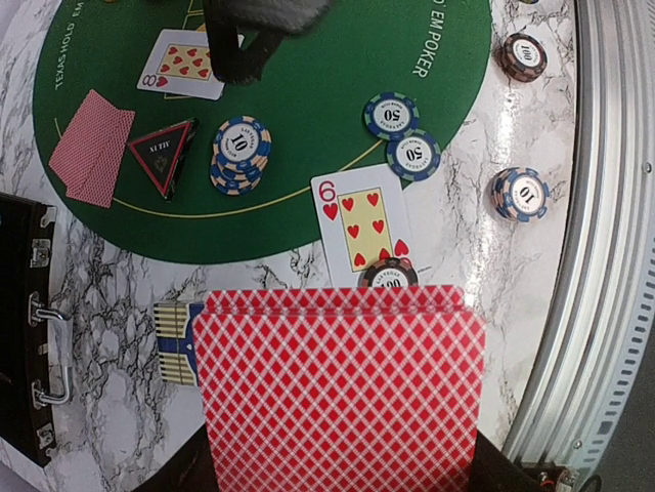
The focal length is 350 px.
Q: Along the viewing direction, how far away is the metal rail near (614, 257) (cm)? Spell it out.
A: twenty-four centimetres
Q: How far away from the viewer does the dark triangular marker near (165, 154) sit (cm)? Spell it out.
A: twenty-four centimetres
Q: Which is closer to where the photo was taken from, the spot at (287, 333) or the spot at (264, 242)?
A: the spot at (287, 333)
